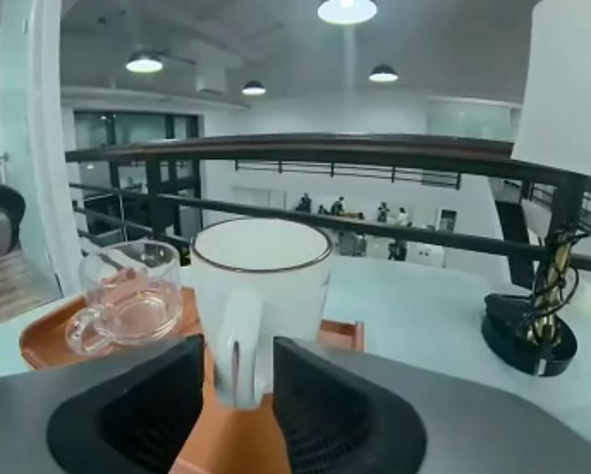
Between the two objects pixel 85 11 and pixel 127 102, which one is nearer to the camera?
pixel 85 11

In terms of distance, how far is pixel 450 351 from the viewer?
278 mm

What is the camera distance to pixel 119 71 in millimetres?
3143

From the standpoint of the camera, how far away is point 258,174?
667.0cm

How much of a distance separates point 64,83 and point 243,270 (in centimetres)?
467.8

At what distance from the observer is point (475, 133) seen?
15.670 feet

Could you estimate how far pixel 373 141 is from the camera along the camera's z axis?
58.7 cm

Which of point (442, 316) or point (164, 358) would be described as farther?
point (442, 316)

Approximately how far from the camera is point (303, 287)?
11.5 cm

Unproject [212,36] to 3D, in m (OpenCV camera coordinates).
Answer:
(-1.299, -3.450, 3.554)

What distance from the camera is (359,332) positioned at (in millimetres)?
194

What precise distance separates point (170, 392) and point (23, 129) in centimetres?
178.4

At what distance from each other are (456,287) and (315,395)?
16.20 inches

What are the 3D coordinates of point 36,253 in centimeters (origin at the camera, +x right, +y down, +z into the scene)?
(-176.1, 15.6, 125.6)

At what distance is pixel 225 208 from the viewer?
2.774 feet

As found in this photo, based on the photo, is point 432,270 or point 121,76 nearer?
point 432,270

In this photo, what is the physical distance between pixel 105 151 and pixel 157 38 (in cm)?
375.9

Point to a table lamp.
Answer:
(581,98)
